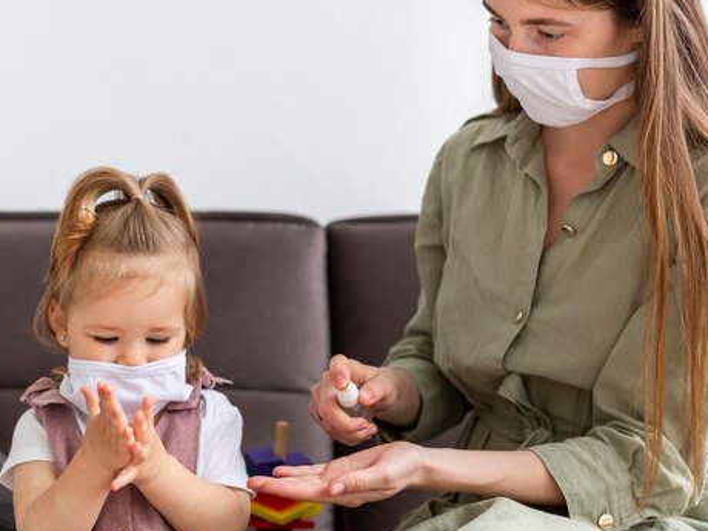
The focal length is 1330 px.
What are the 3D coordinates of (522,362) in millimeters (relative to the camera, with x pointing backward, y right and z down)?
(-1804, 228, 131)

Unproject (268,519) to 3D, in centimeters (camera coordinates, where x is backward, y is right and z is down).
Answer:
(-211, -14, 40)

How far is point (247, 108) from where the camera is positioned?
2.68 meters

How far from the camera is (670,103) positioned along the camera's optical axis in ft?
5.49

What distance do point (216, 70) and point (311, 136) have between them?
0.23 meters

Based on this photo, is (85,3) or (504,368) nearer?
(504,368)

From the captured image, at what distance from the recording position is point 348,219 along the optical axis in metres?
2.53

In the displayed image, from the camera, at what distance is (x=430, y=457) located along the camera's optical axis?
1.62m

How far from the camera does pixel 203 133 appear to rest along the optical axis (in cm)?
268

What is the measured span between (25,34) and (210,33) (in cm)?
36

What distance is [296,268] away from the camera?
242cm

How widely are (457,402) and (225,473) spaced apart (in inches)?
18.8

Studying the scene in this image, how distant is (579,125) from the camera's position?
72.7 inches

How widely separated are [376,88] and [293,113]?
18 cm

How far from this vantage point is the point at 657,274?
64.0 inches

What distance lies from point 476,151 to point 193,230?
48cm

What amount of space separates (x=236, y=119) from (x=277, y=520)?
0.92m

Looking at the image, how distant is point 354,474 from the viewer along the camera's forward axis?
61.6 inches

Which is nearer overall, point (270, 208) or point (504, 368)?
point (504, 368)

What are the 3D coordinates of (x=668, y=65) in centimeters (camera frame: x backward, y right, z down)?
(-167, 39, -25)
